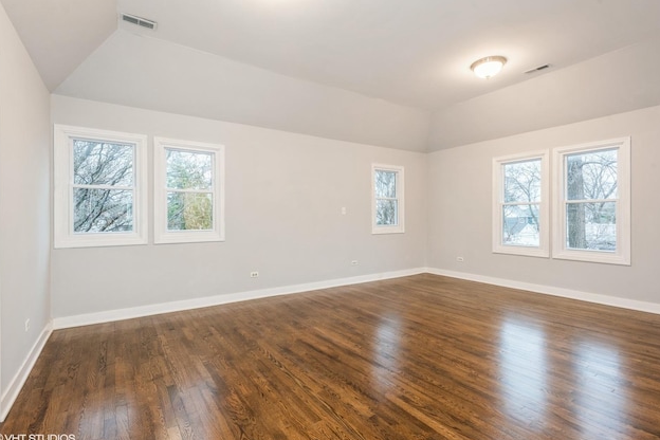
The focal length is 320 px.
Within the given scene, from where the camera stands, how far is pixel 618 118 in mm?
4477

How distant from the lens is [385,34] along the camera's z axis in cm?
333

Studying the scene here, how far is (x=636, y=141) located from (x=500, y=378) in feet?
13.4

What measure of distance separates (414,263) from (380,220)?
1297 millimetres

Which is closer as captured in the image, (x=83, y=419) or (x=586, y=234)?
(x=83, y=419)

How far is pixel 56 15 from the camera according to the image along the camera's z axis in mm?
2435

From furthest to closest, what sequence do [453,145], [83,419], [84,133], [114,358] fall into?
[453,145], [84,133], [114,358], [83,419]

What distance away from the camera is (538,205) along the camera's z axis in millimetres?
5345

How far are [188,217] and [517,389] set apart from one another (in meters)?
4.14

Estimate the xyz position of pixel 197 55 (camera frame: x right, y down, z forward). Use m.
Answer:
(-1.54, -1.91, 3.71)

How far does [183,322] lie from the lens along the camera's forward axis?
148 inches

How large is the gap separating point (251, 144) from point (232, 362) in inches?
126

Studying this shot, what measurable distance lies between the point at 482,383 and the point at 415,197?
4.88 meters

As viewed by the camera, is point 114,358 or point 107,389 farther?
point 114,358

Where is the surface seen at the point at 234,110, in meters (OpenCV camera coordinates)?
(-1.35, -1.55, 4.51)

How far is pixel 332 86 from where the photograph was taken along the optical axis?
472 centimetres

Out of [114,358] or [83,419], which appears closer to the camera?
[83,419]

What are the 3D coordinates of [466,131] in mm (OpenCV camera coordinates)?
(2543, -1638, 5964)

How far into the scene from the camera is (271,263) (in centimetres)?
501

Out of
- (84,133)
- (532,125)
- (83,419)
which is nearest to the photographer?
(83,419)

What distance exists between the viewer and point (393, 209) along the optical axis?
6.68 metres

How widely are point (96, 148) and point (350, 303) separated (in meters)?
3.81

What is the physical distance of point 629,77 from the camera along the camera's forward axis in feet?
13.1
